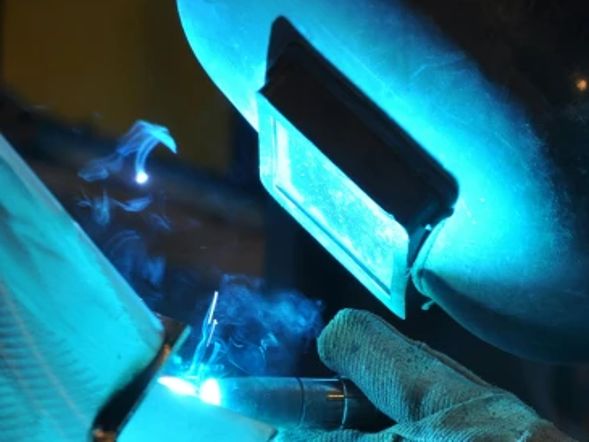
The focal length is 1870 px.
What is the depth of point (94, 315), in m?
0.93
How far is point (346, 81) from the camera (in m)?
1.16
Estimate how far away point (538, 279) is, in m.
1.19
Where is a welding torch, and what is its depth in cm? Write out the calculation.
Location: (296, 402)
Edges: (200, 389), (391, 420)
Span in pixels = √((391 − 200)² + (420 − 389)²) = 193 px
True span ≈ 12.4 cm
Depth = focal length × true span / span in pixels = 1870 × 12.4 / 193 = 120.1 cm
